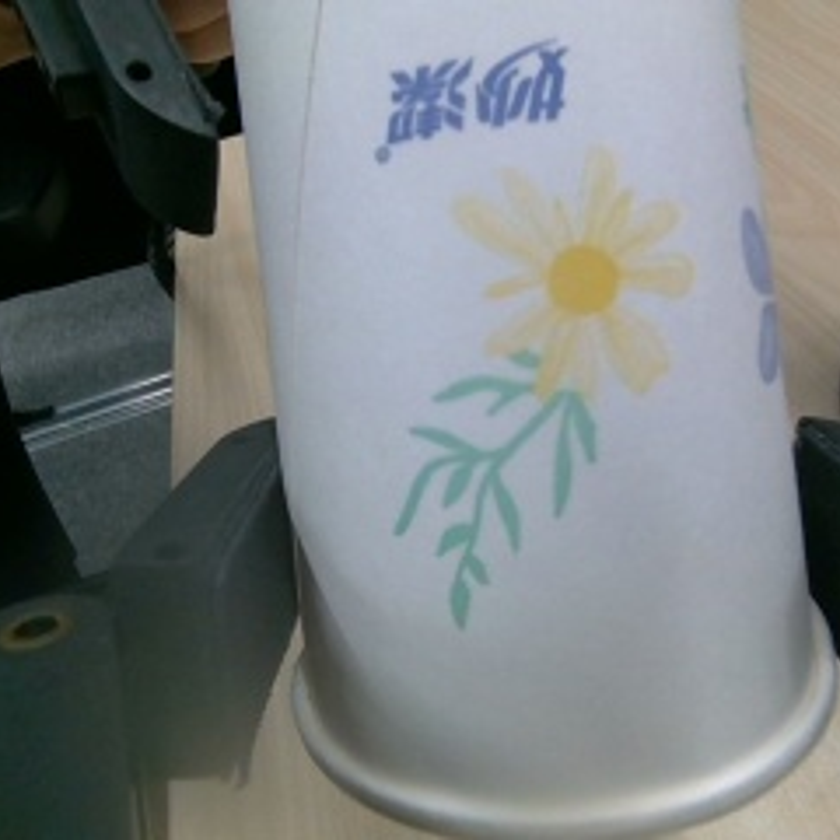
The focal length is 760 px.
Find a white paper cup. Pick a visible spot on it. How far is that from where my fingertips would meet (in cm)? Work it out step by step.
Where the fingertips would meet: pixel (544, 463), depth ≈ 11.2 cm
White paper cup: pixel (565, 684), depth ≈ 5.7 cm
Ahead = object depth − fingertip depth = 5.7 − 11.2 = -5.5 cm
Right of the fingertips ≈ -0.3 cm
Down from the fingertips ≈ 1.3 cm
Total distance = √(ahead² + right² + down²) = √((-5.5)² + (-0.3)² + 1.3²) = 5.7 cm
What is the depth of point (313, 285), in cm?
6.1
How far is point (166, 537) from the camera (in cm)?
6.4
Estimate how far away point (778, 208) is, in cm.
30.2
